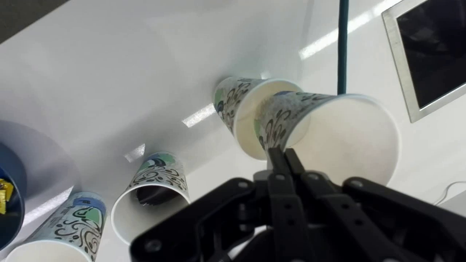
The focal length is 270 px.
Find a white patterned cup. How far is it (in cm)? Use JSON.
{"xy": [135, 217], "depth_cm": 32.6}
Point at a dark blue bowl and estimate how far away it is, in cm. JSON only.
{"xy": [12, 167], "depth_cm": 31.6}
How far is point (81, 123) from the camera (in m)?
0.354
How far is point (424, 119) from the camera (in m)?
0.426
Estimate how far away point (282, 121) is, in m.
0.180
